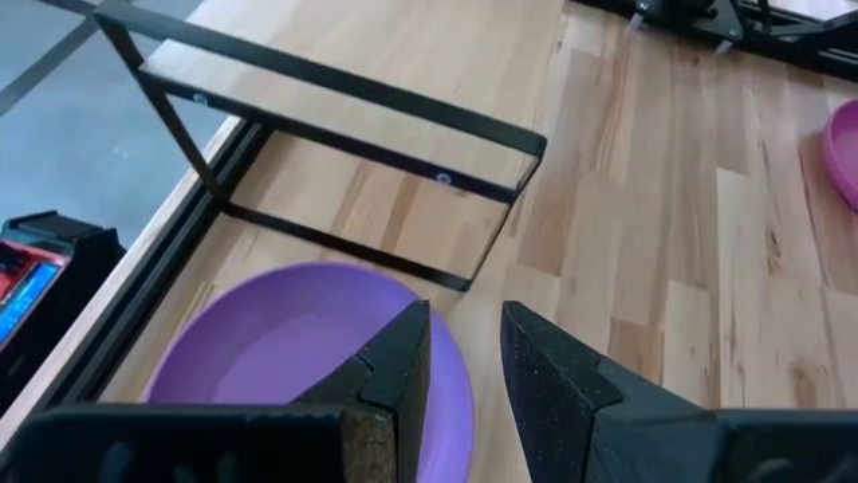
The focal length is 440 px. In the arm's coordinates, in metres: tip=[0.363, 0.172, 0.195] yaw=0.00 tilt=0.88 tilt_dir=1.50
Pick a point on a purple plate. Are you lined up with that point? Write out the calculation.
Purple plate: at (275, 334)
Where the gripper would land, going straight down: (424, 432)
Error right in the image: about -0.105 m
Error up in the image: about 0.061 m
Image right, in the arm's axes = (cos(yaw), sin(yaw)) = (cos(0.00), sin(0.00)) = (1.000, 0.000)
Image up, in the arm's axes = (-sin(yaw), cos(yaw)) = (0.000, 1.000)
Move = error right * image right + error up * image up = -0.105 * (1.000, 0.000) + 0.061 * (0.000, 1.000) = (-0.105, 0.061) m
Target = tip + move = (0.363, 0.172) + (-0.105, 0.061) = (0.258, 0.233) m
Length of the move = sqrt((-0.105)^2 + 0.061^2) = 0.121 m
Lined up (within 0.02 m)? 0.121 >= 0.02, so no
